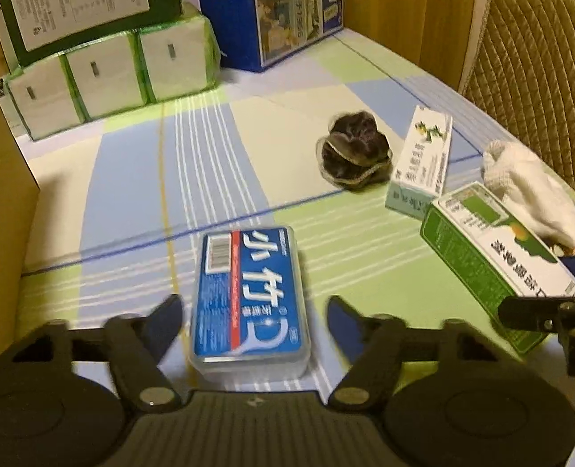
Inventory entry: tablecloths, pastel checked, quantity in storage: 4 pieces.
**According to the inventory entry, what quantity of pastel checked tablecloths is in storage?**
The inventory entry states that 4 pieces are in storage.

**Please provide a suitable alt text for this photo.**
A small container with a blue front rests on a pastel checked cloth, with assorted packages around it.

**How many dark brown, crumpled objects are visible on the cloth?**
There is one dark brown, crumpled object on the cloth.

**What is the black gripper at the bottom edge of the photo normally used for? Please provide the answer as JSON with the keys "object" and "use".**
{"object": "black gripper", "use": "grasping and holding objects"}

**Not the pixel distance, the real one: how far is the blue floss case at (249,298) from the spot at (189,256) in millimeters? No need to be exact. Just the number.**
73

